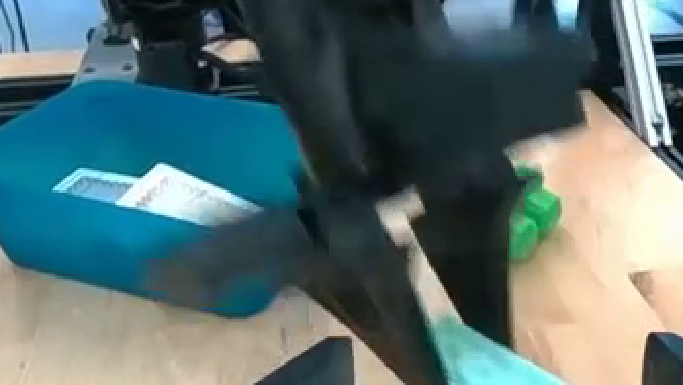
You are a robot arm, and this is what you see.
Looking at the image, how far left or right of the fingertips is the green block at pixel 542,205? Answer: 2.2 inches right.
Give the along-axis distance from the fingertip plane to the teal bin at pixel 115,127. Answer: 13.6 inches.
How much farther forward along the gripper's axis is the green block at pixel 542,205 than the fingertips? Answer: 11.6 inches.
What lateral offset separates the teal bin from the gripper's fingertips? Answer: 8.9 inches left.
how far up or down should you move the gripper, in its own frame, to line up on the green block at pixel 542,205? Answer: 2.5 inches down.
